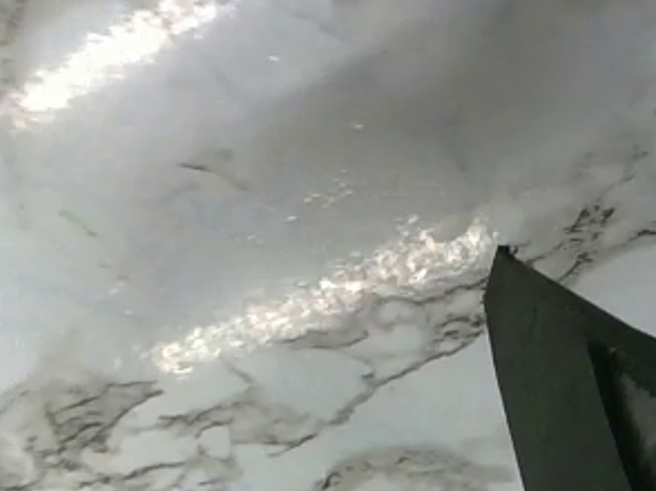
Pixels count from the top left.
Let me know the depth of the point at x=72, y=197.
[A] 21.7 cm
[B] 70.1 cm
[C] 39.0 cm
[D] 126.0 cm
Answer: [A] 21.7 cm
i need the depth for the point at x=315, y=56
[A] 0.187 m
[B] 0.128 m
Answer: [A] 0.187 m
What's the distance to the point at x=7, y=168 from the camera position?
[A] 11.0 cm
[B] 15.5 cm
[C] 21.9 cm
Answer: [C] 21.9 cm
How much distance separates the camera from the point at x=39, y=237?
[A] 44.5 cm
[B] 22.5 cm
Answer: [B] 22.5 cm
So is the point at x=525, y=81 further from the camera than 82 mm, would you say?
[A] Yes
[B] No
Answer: [A] Yes
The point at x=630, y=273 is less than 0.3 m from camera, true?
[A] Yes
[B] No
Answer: [A] Yes
